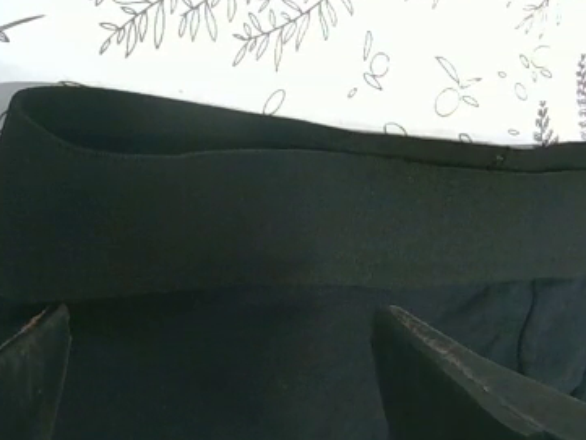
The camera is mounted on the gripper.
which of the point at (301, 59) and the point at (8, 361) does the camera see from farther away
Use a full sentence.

Out of the point at (301, 59) and the point at (8, 361), the one further from the camera is the point at (301, 59).

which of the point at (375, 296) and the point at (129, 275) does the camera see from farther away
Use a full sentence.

Out of the point at (375, 296) and the point at (129, 275), the one further from the camera is the point at (375, 296).

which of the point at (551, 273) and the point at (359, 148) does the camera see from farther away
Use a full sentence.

Out of the point at (551, 273) and the point at (359, 148), the one further from the camera is the point at (551, 273).

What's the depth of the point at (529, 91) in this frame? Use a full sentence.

The depth of the point at (529, 91) is 19.3 centimetres.

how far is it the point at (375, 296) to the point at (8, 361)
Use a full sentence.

The vector from the point at (375, 296) to the point at (8, 361) has a length of 11.2 centimetres.

